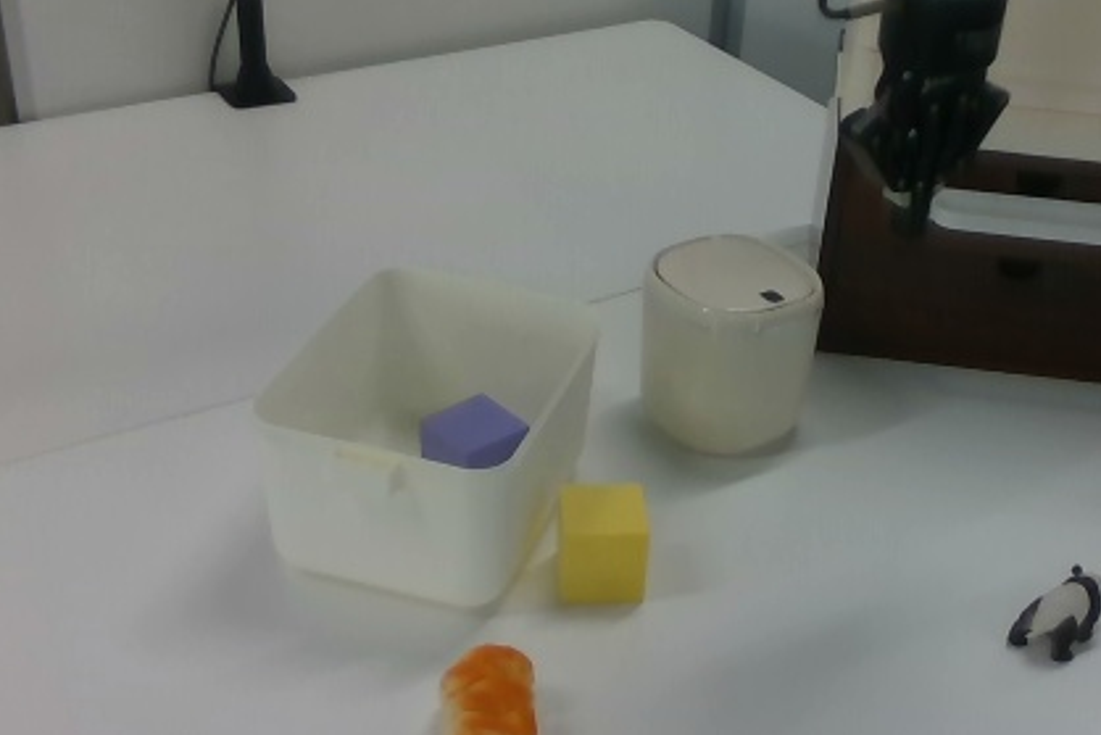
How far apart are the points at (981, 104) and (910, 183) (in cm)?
7.0
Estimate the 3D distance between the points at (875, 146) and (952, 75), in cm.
6.3
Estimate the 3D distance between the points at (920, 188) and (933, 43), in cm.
12.3
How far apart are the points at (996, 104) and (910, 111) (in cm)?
7.8
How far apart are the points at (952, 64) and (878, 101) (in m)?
0.05
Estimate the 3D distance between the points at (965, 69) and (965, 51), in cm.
1.2
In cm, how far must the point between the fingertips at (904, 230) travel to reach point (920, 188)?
3.3
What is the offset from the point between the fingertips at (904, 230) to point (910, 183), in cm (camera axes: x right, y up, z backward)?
-0.2, 2.5, 4.3
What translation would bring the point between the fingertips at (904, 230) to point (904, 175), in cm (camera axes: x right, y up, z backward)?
-0.6, 3.1, 4.2
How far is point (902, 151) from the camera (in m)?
1.02
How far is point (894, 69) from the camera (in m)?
0.98
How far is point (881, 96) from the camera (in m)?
0.99
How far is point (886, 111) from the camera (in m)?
0.99
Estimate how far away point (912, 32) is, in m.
0.95
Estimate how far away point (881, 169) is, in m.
1.00
